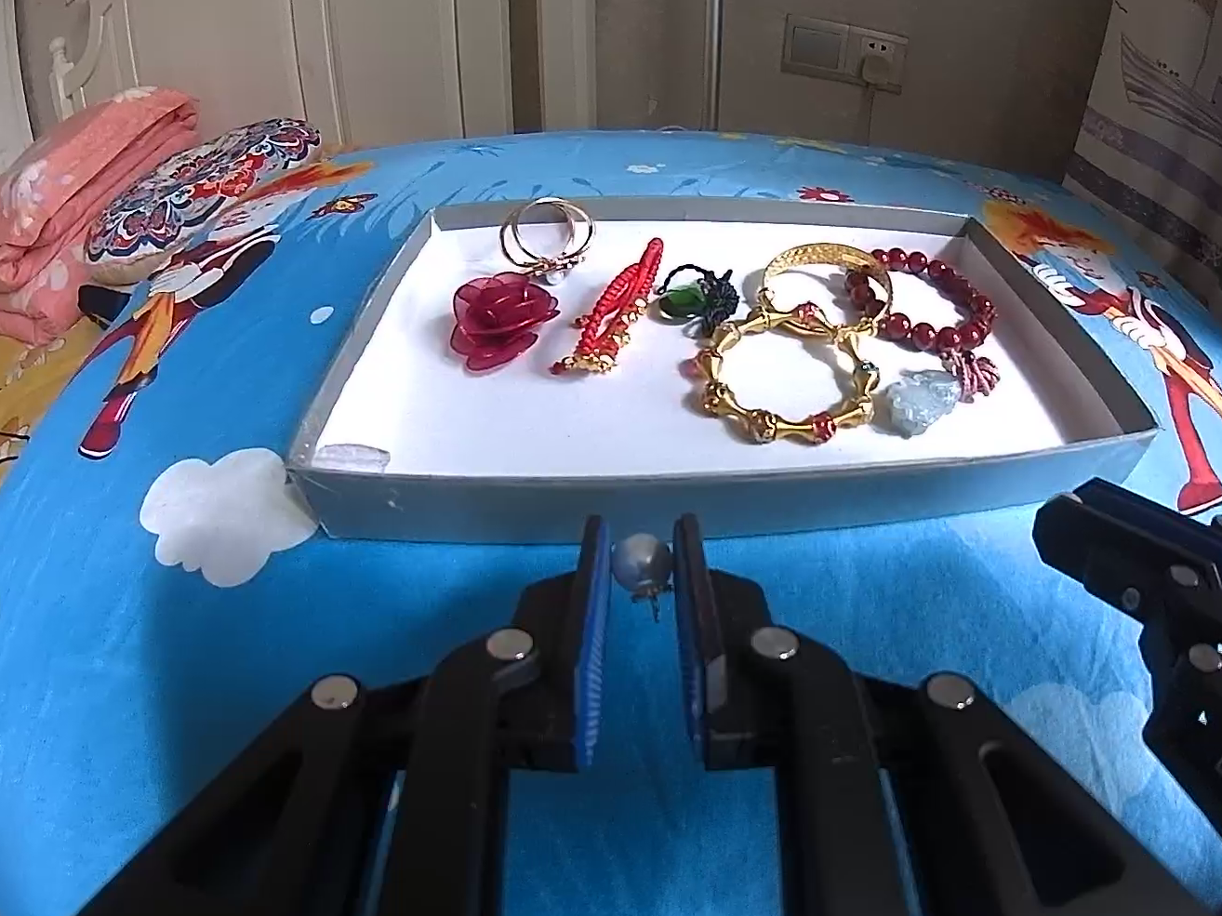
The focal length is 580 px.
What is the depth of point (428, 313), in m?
0.237
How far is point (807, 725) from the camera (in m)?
0.061
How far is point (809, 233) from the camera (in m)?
0.272
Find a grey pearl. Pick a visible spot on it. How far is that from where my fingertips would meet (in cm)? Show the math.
Where the fingertips would meet: at (641, 544), depth ≈ 13.1 cm
Grey pearl: at (639, 564), depth ≈ 11.8 cm
Forward = object depth - fingertip depth = 11.8 - 13.1 = -1.3 cm
Right of the fingertips ≈ 0.0 cm
Down from the fingertips ≈ 0.1 cm
Total distance = sqrt(forward^2 + right^2 + down^2) = sqrt((-1.3)^2 + 0.0^2 + 0.1^2) = 1.3 cm
